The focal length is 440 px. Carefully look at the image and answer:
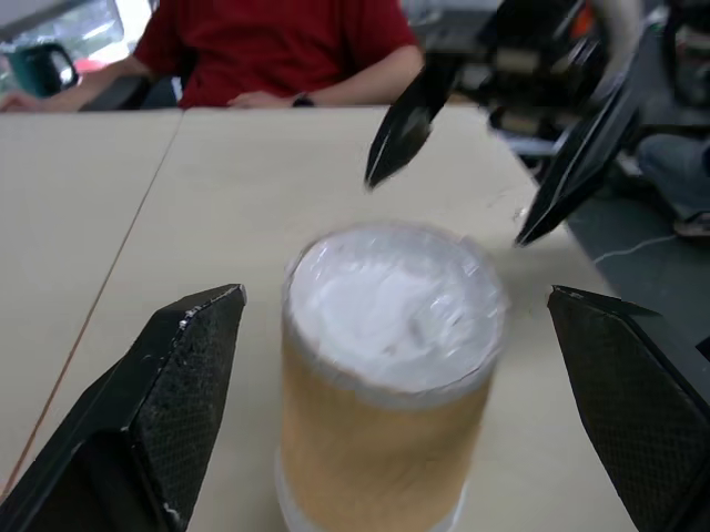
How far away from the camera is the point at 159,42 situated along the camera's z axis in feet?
2.820

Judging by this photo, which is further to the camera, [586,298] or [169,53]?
[169,53]

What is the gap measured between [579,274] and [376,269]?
26.4 cm

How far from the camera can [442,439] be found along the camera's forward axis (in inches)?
4.32

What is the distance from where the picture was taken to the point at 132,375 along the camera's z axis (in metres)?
0.063

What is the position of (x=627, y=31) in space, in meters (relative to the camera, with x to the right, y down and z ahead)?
(0.110, -0.095, 0.174)

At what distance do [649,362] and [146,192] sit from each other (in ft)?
1.426

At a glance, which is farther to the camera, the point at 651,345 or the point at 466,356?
the point at 466,356

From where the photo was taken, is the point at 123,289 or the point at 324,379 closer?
the point at 324,379

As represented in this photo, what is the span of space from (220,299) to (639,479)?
78 mm

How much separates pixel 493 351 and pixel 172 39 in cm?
96.8

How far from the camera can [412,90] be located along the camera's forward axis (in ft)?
0.675

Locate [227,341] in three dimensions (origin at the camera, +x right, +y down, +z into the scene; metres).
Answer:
(-0.026, 0.015, 0.089)

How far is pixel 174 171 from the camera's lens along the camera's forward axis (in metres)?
0.447

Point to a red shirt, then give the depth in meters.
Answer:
[279,50], 0.820 meters

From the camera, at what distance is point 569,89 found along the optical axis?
186mm

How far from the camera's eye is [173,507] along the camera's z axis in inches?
2.54

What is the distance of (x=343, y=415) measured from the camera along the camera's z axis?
10.5 centimetres
